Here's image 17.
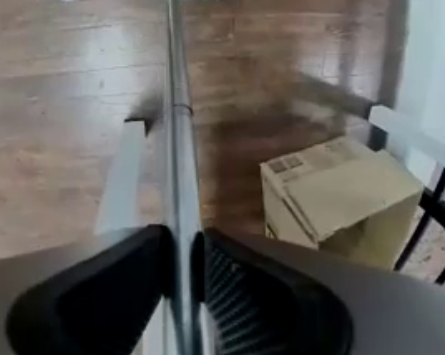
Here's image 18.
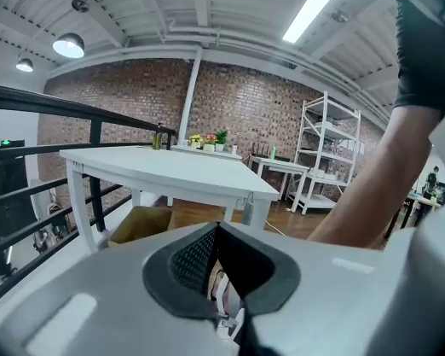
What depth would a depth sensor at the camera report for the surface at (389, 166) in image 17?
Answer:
55.3 centimeters
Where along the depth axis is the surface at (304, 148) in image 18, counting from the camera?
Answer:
203.3 centimeters
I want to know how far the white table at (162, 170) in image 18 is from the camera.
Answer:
32.5 centimeters
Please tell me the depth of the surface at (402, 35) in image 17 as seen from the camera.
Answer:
53.7 centimeters
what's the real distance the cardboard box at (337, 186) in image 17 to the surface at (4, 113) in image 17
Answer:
77.0 centimeters
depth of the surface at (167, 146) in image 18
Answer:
179.2 centimeters
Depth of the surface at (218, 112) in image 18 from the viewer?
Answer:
189.0 centimeters
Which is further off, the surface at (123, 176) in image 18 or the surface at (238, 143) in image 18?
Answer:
The surface at (238, 143) in image 18
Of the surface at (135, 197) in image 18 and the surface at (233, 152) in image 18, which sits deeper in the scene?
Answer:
The surface at (233, 152) in image 18
